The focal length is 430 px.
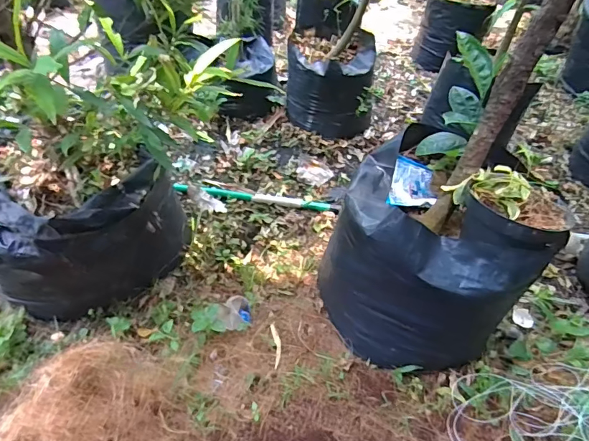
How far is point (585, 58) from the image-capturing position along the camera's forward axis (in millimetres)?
1696

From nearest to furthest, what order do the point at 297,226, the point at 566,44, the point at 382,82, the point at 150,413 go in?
the point at 150,413 < the point at 297,226 < the point at 382,82 < the point at 566,44

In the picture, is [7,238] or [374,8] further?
[374,8]

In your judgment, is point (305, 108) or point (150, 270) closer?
point (150, 270)

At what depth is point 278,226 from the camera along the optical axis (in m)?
1.033

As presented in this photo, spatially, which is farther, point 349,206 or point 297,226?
point 297,226

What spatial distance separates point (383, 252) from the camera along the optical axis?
0.638 meters

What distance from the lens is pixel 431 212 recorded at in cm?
71.5

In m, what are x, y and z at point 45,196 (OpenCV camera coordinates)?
(-0.432, -0.042, 0.739)

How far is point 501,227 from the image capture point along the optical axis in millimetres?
579

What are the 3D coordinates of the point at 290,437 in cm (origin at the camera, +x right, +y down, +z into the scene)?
(-0.7, 33.8, 66.4)

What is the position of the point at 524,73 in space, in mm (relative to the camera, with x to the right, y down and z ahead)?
(292, -187, 541)

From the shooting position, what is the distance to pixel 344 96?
49.05 inches

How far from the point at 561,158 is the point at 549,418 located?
940 millimetres

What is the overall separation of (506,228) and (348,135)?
822 millimetres

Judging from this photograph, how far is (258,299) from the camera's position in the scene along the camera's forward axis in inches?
33.41

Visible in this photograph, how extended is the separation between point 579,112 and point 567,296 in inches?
39.60

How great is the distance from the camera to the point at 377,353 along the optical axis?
29.63 inches

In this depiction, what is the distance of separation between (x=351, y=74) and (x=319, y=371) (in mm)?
832

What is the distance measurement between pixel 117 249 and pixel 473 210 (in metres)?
0.583

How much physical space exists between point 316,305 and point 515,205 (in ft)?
1.334

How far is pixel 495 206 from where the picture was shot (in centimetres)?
64.6

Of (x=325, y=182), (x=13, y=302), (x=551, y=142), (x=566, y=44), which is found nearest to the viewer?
(x=13, y=302)
